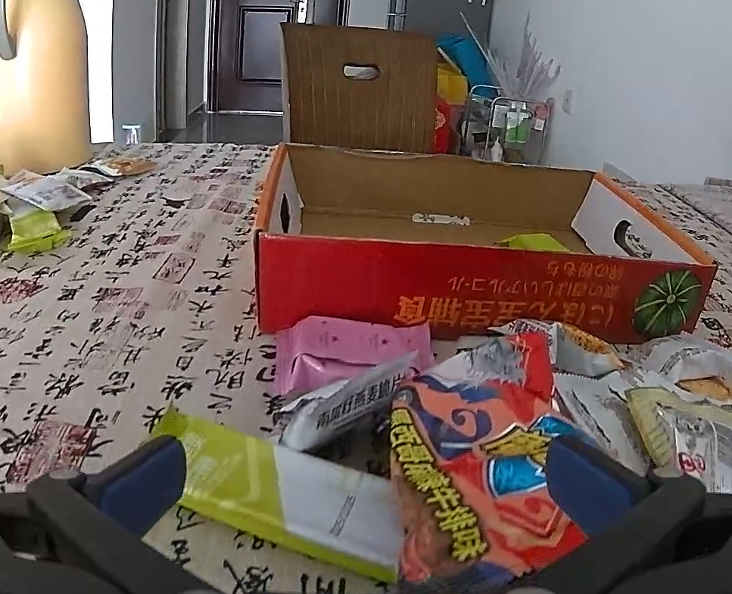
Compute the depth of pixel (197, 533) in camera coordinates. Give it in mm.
around 217 mm
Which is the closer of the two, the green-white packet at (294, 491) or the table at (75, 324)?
the green-white packet
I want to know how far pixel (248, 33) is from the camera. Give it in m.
around 4.366 m
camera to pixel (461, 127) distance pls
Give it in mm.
around 2539 mm
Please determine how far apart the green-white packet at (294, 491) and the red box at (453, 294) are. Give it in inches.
around 6.9 in
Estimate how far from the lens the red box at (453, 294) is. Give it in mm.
around 351 mm
